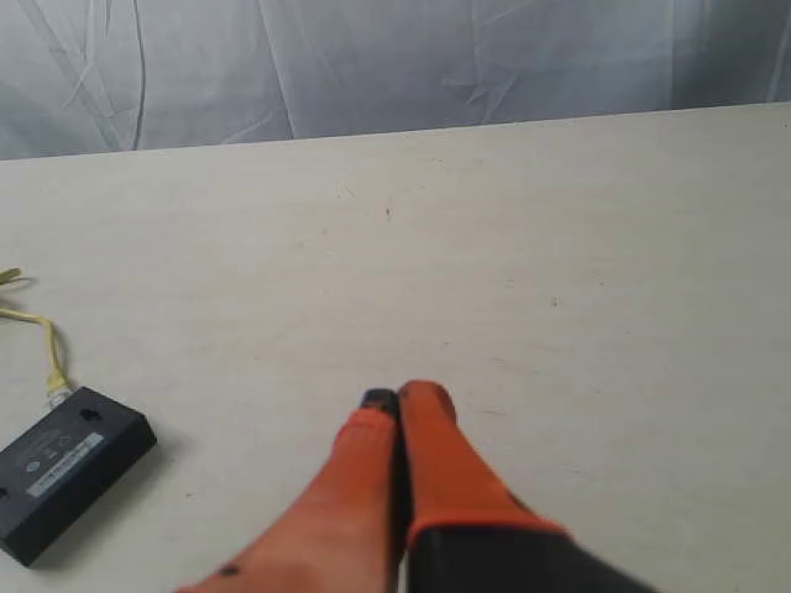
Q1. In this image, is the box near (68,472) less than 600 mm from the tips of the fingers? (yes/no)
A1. Yes.

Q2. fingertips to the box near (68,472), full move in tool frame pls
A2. Left by 167 mm, down by 133 mm and forward by 160 mm.

